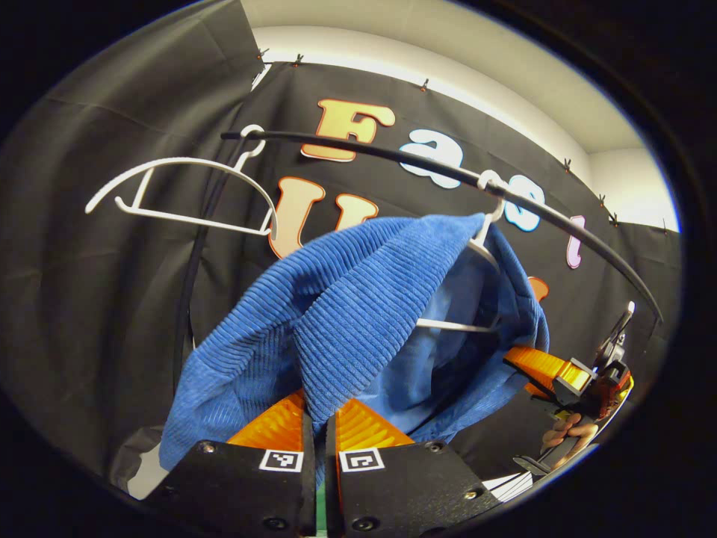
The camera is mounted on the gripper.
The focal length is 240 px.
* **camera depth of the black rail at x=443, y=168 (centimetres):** 23.0
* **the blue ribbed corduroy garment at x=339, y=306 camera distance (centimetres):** 12.0
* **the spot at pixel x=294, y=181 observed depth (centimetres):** 67.5
